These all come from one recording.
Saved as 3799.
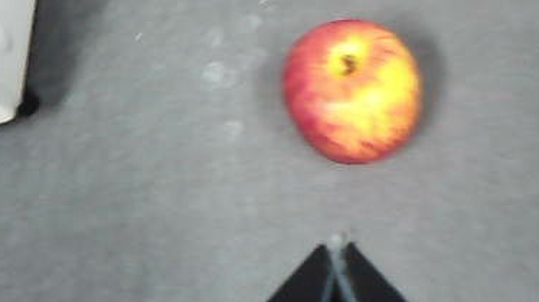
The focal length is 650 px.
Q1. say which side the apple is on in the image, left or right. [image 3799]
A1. Right

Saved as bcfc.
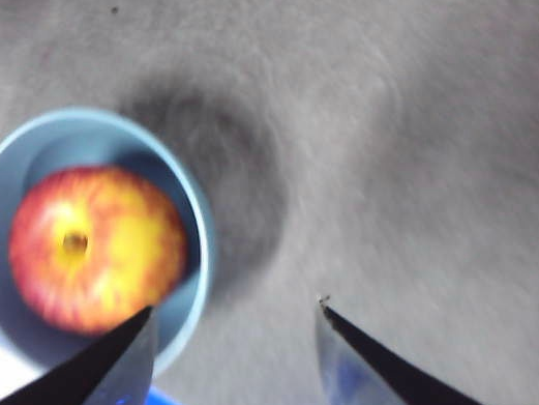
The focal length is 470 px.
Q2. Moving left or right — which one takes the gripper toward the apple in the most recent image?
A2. Left

